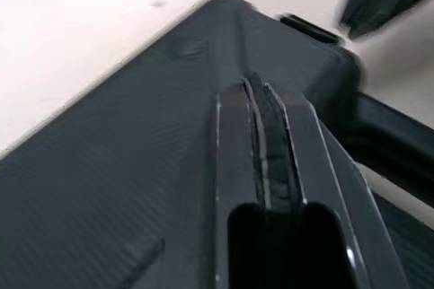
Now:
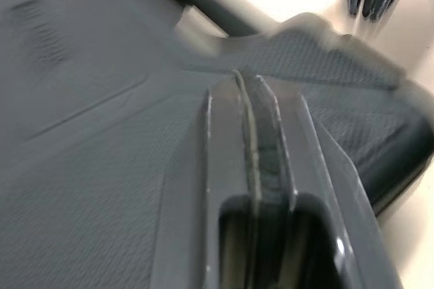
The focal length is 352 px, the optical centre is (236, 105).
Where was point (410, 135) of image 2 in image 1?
moved
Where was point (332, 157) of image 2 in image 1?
on the gripper
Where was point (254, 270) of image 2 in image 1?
on the gripper
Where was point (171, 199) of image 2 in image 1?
on the gripper
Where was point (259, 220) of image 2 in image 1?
on the gripper
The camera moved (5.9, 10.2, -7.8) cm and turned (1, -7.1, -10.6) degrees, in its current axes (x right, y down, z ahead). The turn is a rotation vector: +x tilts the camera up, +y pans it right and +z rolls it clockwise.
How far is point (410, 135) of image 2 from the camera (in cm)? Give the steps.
Match in image 1: it moved, so can't triangulate
Depth by eye: about 10.7 cm
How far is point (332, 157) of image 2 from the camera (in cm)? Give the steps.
Match in image 1: it moves with the camera, so can't triangulate
Depth by eye: about 6.4 cm
